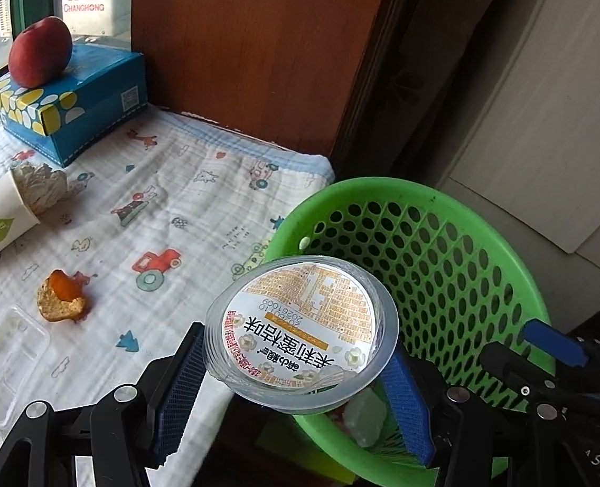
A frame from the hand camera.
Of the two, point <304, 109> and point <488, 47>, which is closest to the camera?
Point <304, 109>.
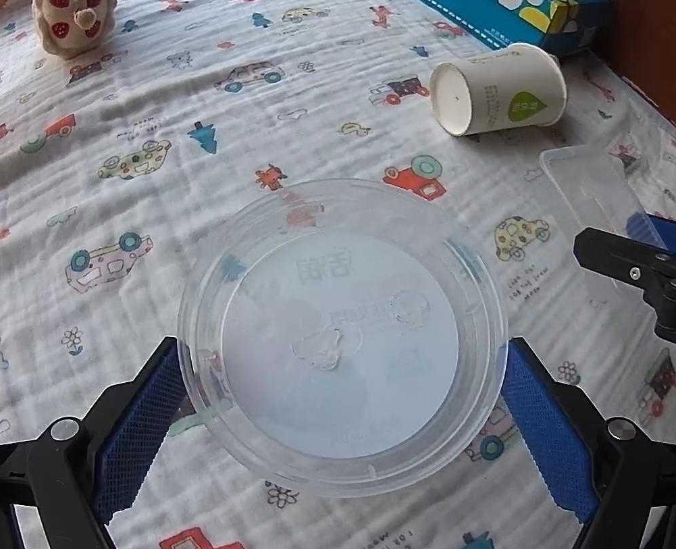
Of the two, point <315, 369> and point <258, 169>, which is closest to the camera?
Point <315, 369>.
